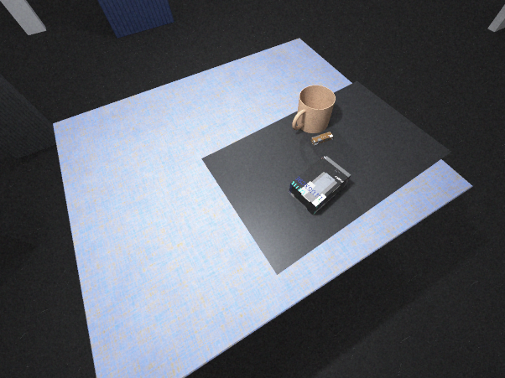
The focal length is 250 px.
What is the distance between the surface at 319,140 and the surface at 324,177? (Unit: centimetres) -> 13.8 cm
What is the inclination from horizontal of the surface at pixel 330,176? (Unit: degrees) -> 0 degrees
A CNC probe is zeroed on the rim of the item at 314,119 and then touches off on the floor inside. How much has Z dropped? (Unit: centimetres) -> 7.9 cm
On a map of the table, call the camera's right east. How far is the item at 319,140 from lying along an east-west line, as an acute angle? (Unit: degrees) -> 20 degrees
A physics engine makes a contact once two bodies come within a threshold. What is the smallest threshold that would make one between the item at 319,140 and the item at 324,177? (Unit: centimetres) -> 6.7 cm
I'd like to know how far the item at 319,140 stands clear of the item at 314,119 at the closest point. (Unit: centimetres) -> 1.7 cm
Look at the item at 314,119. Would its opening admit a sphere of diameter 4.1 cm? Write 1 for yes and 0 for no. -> 1
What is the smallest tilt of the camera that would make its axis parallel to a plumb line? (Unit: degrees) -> 29 degrees
